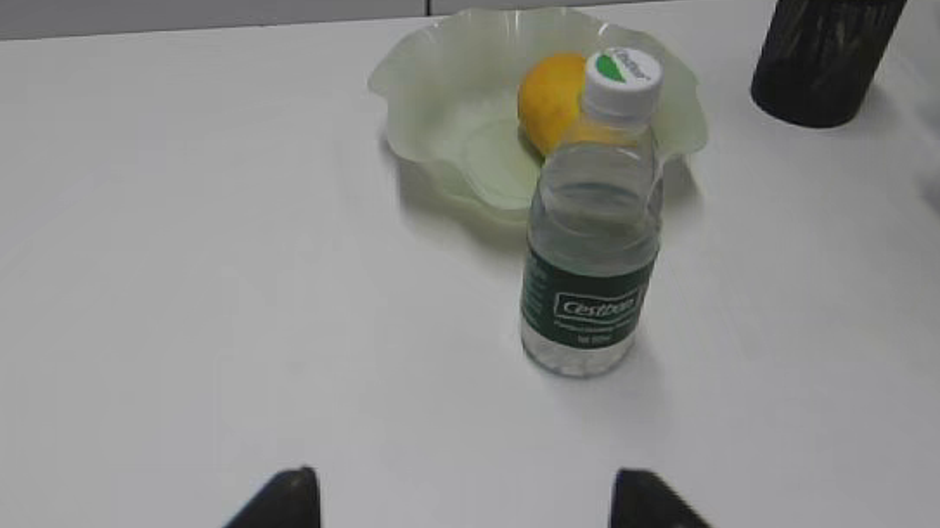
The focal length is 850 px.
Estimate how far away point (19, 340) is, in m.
0.456
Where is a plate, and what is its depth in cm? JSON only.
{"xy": [449, 82], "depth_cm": 59.3}
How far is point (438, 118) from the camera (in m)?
0.586
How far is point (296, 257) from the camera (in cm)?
50.5
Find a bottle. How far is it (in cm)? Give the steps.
Pixel: (594, 222)
Opposite edges: (532, 206), (660, 218)
Apparent span = sqrt((660 - 532)^2 + (218 - 206)^2) = 129 px
Physical span ≈ 5.8 cm
Depth = focal length * physical span / apparent span = 850 * 5.8 / 129 = 38.2 cm
